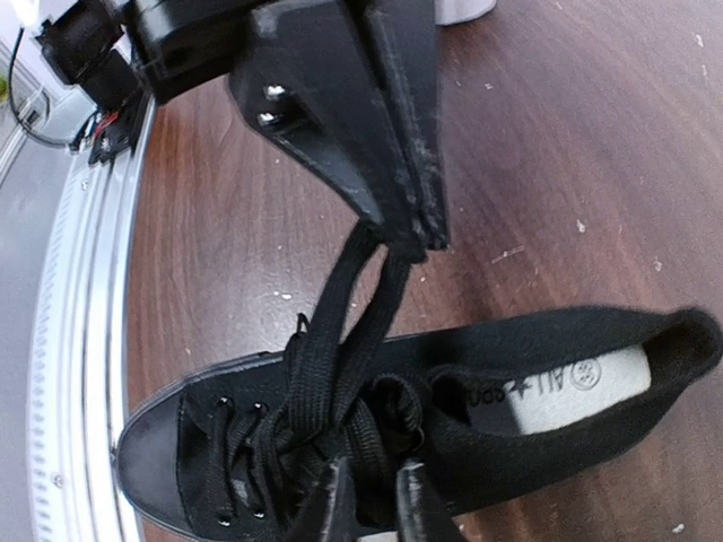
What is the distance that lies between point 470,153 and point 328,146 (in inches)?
4.95

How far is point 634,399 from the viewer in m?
0.089

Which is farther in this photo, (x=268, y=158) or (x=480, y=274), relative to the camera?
(x=268, y=158)

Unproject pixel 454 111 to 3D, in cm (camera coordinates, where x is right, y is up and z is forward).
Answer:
(5.7, 10.3, 23.3)

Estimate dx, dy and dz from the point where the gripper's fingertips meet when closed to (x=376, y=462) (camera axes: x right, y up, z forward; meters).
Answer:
(0.001, 0.005, -0.003)

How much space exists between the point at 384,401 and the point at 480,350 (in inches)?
1.79

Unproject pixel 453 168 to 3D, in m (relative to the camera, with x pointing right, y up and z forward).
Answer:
(0.050, 0.058, 0.214)

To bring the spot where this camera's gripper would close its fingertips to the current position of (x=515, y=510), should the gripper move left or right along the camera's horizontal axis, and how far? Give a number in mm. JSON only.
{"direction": "right", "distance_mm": 61}

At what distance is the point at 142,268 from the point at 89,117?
0.320 metres

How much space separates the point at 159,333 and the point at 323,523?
0.198 m

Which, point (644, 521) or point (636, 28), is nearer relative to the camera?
point (644, 521)

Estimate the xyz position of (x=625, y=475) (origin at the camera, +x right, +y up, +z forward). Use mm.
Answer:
(113, -91, 124)

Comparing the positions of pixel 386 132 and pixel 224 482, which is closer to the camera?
pixel 386 132

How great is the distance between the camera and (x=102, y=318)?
0.775ft

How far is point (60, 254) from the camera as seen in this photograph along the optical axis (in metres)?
0.284

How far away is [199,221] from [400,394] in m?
0.206

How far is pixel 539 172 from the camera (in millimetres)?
199

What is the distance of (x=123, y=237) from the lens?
0.875 feet

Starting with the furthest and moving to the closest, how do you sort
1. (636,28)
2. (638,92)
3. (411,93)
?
(636,28)
(638,92)
(411,93)

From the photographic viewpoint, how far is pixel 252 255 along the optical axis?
0.733ft

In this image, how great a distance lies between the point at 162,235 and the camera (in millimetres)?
255

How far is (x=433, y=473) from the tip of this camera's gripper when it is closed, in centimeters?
2.0

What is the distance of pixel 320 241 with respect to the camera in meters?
0.215

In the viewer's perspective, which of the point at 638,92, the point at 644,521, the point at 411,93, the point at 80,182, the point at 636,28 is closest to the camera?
the point at 411,93

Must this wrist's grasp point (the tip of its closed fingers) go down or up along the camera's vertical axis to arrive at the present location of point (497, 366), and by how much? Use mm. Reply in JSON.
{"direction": "up", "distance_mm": 22}

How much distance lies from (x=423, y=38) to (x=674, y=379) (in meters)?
0.118

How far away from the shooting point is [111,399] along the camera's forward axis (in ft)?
0.675
